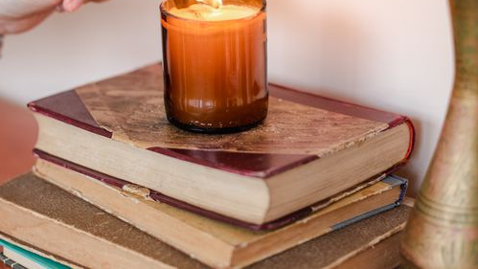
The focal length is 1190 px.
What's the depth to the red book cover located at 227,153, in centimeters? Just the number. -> 70.2
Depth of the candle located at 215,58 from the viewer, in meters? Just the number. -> 0.728
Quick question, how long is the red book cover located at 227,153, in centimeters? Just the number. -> 24.0
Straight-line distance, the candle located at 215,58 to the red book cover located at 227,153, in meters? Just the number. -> 0.061
